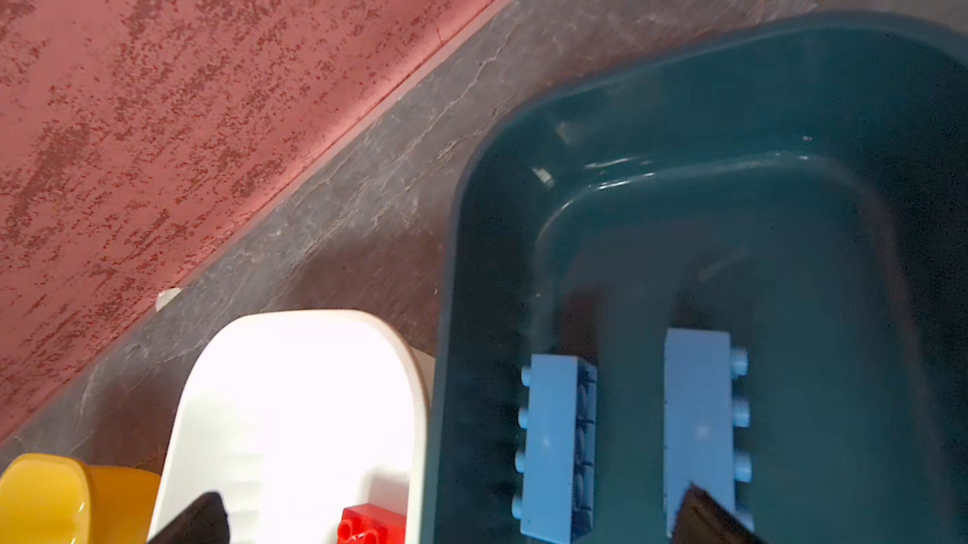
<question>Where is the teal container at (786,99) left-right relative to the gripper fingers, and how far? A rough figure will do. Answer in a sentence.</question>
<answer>Measured sideways from the fingers, the position of the teal container at (786,99) is 12 cm right.</answer>
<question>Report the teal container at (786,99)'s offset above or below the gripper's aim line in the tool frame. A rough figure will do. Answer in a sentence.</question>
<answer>For the arm to point straight at the teal container at (786,99), its up/down shift in the gripper's own frame is 6 cm up.</answer>
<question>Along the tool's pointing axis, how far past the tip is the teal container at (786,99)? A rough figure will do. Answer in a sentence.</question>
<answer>The teal container at (786,99) lies ahead of the gripper tips, along the gripper axis, by 11 cm.</answer>
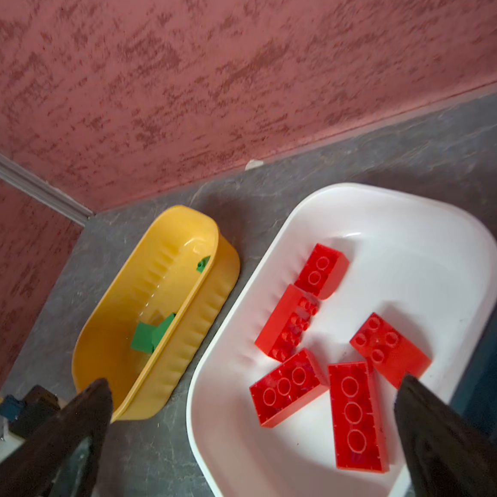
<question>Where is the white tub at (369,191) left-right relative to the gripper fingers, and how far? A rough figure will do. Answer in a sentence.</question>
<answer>Measured sideways from the fingers, the position of the white tub at (369,191) is 10 cm right.</answer>
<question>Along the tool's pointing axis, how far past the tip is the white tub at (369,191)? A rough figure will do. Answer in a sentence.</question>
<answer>The white tub at (369,191) lies ahead of the gripper tips, along the gripper axis, by 17 cm.</answer>
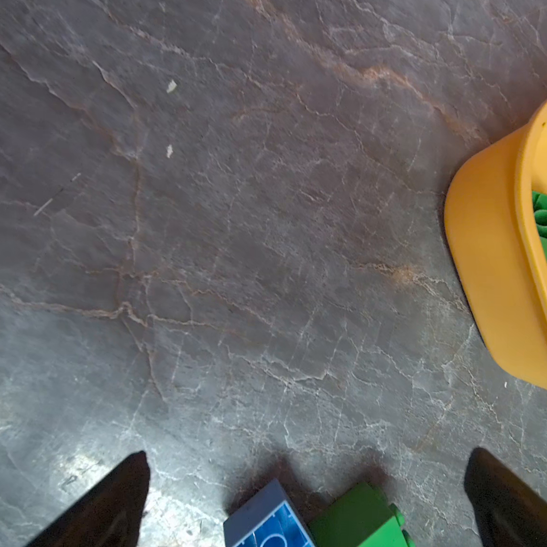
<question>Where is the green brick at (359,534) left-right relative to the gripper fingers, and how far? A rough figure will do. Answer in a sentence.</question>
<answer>Measured sideways from the fingers, the position of the green brick at (359,534) is 3 cm right.</answer>
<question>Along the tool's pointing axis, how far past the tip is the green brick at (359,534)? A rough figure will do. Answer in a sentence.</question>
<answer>The green brick at (359,534) lies ahead of the gripper tips, along the gripper axis, by 3 cm.</answer>
